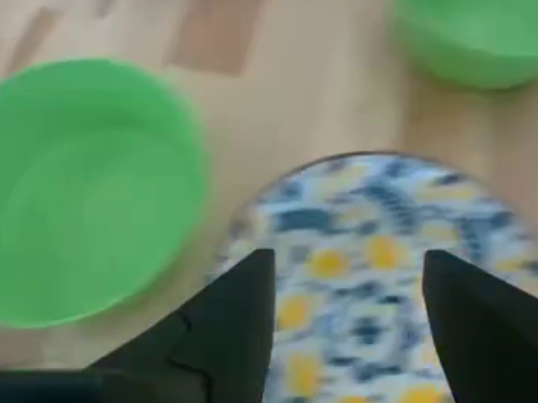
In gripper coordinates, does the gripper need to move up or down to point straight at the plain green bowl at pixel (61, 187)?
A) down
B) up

A

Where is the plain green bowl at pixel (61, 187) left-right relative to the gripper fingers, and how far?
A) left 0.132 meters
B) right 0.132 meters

A

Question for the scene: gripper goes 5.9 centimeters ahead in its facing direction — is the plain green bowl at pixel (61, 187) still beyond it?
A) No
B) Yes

B

